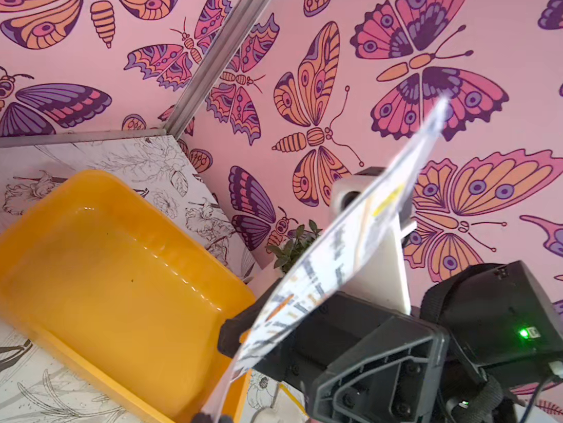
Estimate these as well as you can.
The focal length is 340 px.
- I'd like the distance from the camera to the spot at pixel [26, 272]. [centimeters]
- 38.6 centimeters
- For the log: distance between the spot at pixel [494, 183] and the spot at pixel [146, 211], in centimeters?
- 52.1 centimeters
- how far away is the spot at pixel [146, 211] from the camera in this shot
[centimeters]
- 51.9 centimeters
- between the spot at pixel [494, 183] and the spot at pixel [543, 365] which is further from camera
- The spot at pixel [494, 183]
- How far back from the lens is the spot at pixel [392, 108], in centimeters?
- 61.9 centimeters
- What depth does the camera see the spot at pixel [423, 68] at, in centimeters?
- 59.2 centimeters
- Tell me how far into the scene the spot at pixel [391, 130] sits, measured from the camera. [centimeters]
- 62.6 centimeters
